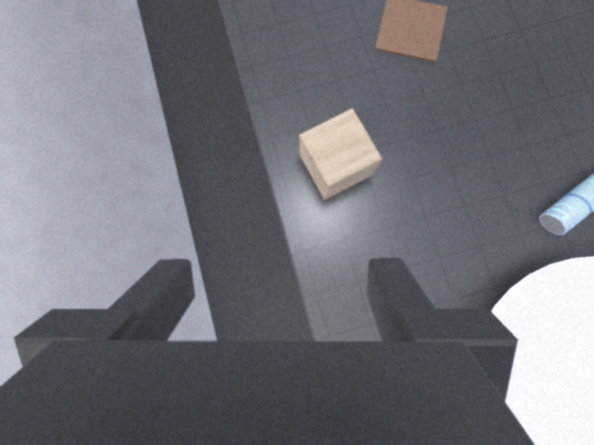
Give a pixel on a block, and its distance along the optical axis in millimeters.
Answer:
(339, 153), 240 millimeters

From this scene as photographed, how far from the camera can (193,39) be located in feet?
4.111

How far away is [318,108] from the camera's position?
0.960 feet

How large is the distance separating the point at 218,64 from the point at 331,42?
1.073 metres

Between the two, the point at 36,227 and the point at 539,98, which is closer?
the point at 539,98

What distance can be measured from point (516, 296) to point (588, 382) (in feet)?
0.291

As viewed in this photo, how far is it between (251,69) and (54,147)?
42.0 centimetres

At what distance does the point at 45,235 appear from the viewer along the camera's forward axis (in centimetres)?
46.1

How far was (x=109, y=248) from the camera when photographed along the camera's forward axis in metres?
0.610

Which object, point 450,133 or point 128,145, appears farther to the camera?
point 128,145

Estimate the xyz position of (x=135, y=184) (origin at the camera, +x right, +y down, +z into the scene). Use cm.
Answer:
(-38.8, -9.3, 80.5)

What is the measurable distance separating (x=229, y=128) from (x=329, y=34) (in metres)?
0.947

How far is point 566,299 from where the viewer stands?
25.5 centimetres

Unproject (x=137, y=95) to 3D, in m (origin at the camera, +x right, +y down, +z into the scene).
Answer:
(-0.473, -0.376, 0.993)

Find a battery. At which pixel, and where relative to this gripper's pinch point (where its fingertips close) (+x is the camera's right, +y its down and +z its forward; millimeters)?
(570, 209), offset (215, -33, 120)

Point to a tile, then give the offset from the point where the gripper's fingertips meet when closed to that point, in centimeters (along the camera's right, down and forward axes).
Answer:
(411, 29), offset (11.0, -19.6, 16.5)

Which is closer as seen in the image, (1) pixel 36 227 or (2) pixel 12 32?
(1) pixel 36 227

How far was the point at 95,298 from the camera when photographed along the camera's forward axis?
20.90 inches

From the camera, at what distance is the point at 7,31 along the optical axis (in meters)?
0.503

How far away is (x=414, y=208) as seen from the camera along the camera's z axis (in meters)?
0.277
